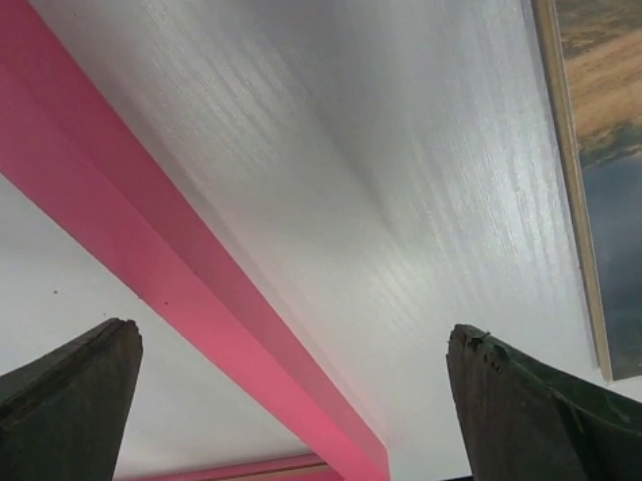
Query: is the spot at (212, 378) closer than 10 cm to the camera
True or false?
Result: False
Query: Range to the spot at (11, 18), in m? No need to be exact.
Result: Roughly 0.10 m
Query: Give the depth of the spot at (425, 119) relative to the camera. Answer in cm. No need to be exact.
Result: Roughly 13 cm
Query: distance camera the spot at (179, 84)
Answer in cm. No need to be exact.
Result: Roughly 12 cm
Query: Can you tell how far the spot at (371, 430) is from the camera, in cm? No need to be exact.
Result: Roughly 28 cm
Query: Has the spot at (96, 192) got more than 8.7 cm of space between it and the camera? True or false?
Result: True
